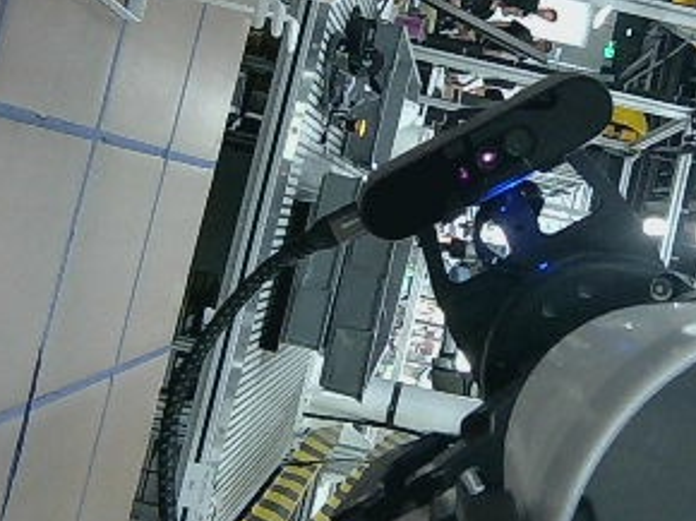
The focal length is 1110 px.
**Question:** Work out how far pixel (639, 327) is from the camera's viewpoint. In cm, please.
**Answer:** around 17.6 cm

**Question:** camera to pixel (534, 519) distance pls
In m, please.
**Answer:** around 0.151 m

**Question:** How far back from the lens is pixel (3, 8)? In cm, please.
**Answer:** around 74.2 cm

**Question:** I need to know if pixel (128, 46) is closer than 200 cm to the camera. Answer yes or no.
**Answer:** yes

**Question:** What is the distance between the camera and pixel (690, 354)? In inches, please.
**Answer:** around 5.8 in

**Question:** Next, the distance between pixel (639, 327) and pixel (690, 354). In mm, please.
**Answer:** around 29 mm

